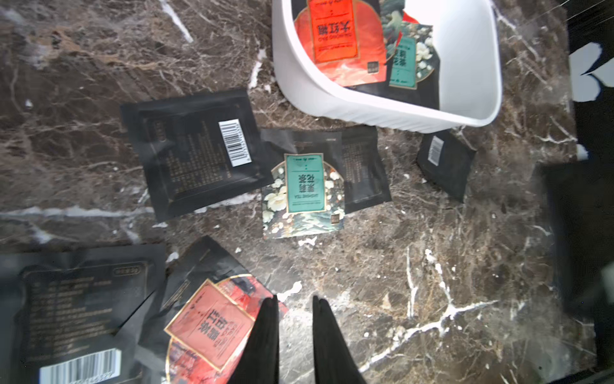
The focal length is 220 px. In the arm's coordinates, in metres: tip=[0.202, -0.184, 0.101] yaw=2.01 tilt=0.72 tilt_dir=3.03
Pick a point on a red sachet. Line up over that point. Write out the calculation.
Red sachet: pixel (213, 329)
Going straight down, the gripper lands at: (257, 266)
Offset right in the picture ≈ -0.031 m
Offset up in the picture ≈ -0.036 m
Picture right, in the arm's axes = (cos(yaw), sin(yaw)) = (cos(2.01), sin(2.01)) = (-0.425, 0.905)
Picture up, in the arm's axes = (-sin(yaw), cos(yaw)) = (-0.905, -0.425)
Move = offset right × picture right + offset up × picture up = -0.031 × (-0.425, 0.905) + (-0.036) × (-0.905, -0.425) = (0.046, -0.013) m
New position = tip + move = (0.202, -0.184) + (0.046, -0.013) = (0.248, -0.197) m
Length of the move = √(0.046² + (-0.013)²) = 0.048 m
Lined up already (within 0.02 m)? 0.048 ≥ 0.02, so no
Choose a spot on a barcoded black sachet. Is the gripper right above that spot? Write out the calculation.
Barcoded black sachet: pixel (196, 153)
Going straight down, the gripper lands at: (257, 266)
Offset right in the picture ≈ -0.048 m
Offset up in the picture ≈ 0.082 m
Picture right, in the arm's axes = (cos(yaw), sin(yaw)) = (cos(2.01), sin(2.01)) = (-0.425, 0.905)
Picture up, in the arm's axes = (-sin(yaw), cos(yaw)) = (-0.905, -0.425)
Move = offset right × picture right + offset up × picture up = -0.048 × (-0.425, 0.905) + 0.082 × (-0.905, -0.425) = (-0.054, -0.078) m
New position = tip + move = (0.202, -0.184) + (-0.054, -0.078) = (0.148, -0.262) m
Length of the move = √((-0.054)² + (-0.078)²) = 0.095 m
Lined up (within 0.02 m)? 0.095 ≥ 0.02, so no
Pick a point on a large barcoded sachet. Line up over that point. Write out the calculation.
Large barcoded sachet: pixel (76, 316)
Going straight down, the gripper lands at: (257, 266)
Offset right in the picture ≈ -0.107 m
Offset up in the picture ≈ -0.016 m
Picture right, in the arm's axes = (cos(yaw), sin(yaw)) = (cos(2.01), sin(2.01)) = (-0.425, 0.905)
Picture up, in the arm's axes = (-sin(yaw), cos(yaw)) = (-0.905, -0.425)
Move = offset right × picture right + offset up × picture up = -0.107 × (-0.425, 0.905) + (-0.016) × (-0.905, -0.425) = (0.060, -0.090) m
New position = tip + move = (0.202, -0.184) + (0.060, -0.090) = (0.262, -0.274) m
Length of the move = √(0.060² + (-0.090)²) = 0.108 m
Lined up already (within 0.02 m)? 0.108 ≥ 0.02, so no
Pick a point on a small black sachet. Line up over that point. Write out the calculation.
Small black sachet: pixel (441, 162)
Going straight down, the gripper lands at: (257, 266)
Offset right in the picture ≈ 0.232 m
Offset up in the picture ≈ 0.100 m
Picture right, in the arm's axes = (cos(yaw), sin(yaw)) = (cos(2.01), sin(2.01)) = (-0.425, 0.905)
Picture up, in the arm's axes = (-sin(yaw), cos(yaw)) = (-0.905, -0.425)
Move = offset right × picture right + offset up × picture up = 0.232 × (-0.425, 0.905) + 0.100 × (-0.905, -0.425) = (-0.189, 0.167) m
New position = tip + move = (0.202, -0.184) + (-0.189, 0.167) = (0.013, -0.017) m
Length of the move = √((-0.189)² + 0.167²) = 0.252 m
Lined up already (within 0.02 m)? 0.252 ≥ 0.02, so no
